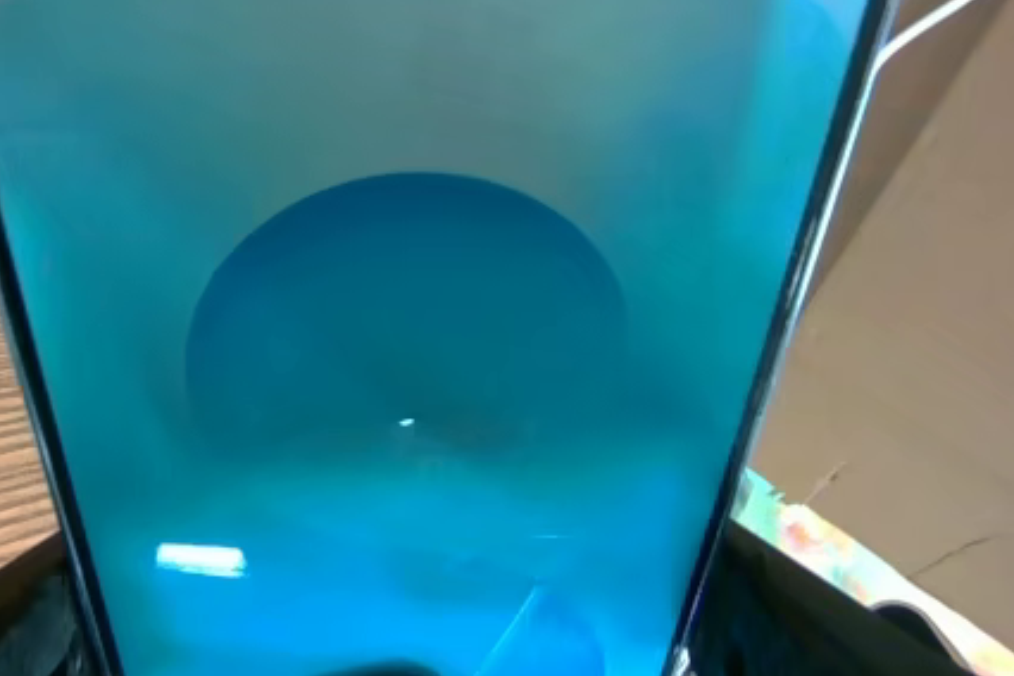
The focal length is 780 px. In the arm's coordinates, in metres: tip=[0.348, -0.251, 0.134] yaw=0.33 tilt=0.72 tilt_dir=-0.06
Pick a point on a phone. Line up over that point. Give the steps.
Phone: at (401, 110)
Going straight down, the gripper lands at: (399, 555)
Gap right in the image ≈ 0.003 m
Gap up in the image ≈ 0.058 m
Image right, in the arm's axes = (cos(yaw), sin(yaw)) = (cos(0.33), sin(0.33)) = (0.946, 0.324)
Image up, in the arm's axes = (-sin(yaw), cos(yaw)) = (-0.324, 0.946)
Move = gap right · image right + gap up · image up = 0.003 · (0.946, 0.324) + 0.058 · (-0.324, 0.946) = (-0.016, 0.056) m
Goal = tip + move = (0.348, -0.251) + (-0.016, 0.056) = (0.332, -0.195) m
Distance to move = √((-0.016)² + 0.056²) = 0.058 m
Already lined up (within 0.02 m)? 0.058 ≥ 0.02, so no
